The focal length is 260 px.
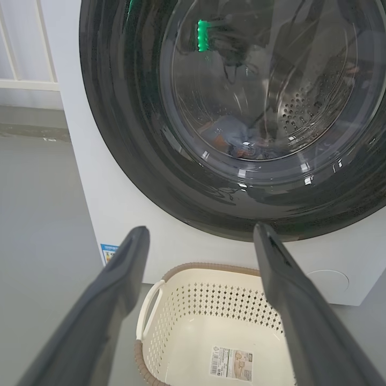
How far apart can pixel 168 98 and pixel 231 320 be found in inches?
17.36

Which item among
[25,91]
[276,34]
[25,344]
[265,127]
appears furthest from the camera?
[25,91]

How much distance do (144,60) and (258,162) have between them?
8.56 inches

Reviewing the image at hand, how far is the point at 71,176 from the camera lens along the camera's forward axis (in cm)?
97.6

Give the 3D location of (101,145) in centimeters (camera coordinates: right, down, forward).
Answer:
(-13.8, -7.1, 40.2)

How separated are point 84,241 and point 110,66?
525mm

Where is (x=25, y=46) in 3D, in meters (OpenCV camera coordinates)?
(-0.656, -0.574, 1.022)

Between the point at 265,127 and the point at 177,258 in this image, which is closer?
the point at 265,127

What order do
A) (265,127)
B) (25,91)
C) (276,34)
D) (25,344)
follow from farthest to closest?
(25,91) → (25,344) → (265,127) → (276,34)

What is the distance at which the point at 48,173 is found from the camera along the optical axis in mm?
994

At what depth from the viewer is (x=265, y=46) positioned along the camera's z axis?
1.044 ft

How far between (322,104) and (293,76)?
0.190ft

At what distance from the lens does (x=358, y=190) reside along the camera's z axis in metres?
0.34

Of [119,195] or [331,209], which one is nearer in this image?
[331,209]

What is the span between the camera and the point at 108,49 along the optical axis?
302mm

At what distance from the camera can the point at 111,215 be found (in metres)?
0.48

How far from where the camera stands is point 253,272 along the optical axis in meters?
0.48

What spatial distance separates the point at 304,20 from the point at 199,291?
1.550 feet

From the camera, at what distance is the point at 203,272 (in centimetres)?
49.6

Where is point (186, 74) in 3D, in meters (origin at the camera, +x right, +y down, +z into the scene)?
(-0.009, -0.159, 0.348)

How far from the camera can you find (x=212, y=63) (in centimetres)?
33.8

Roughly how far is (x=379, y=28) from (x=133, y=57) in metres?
0.29
